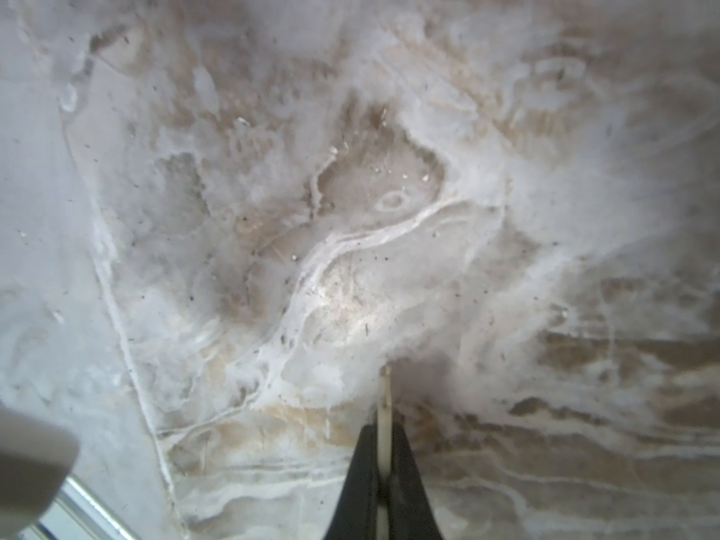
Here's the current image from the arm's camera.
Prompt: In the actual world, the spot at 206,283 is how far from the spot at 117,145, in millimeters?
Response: about 52 millimeters

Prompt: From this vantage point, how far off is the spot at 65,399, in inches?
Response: about 5.5 inches

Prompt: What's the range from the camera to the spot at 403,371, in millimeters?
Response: about 92 millimeters

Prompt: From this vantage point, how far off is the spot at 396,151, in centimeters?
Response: about 8.1 centimeters

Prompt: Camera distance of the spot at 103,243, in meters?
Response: about 0.116 meters

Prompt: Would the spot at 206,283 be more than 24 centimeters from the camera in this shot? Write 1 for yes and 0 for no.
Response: 0

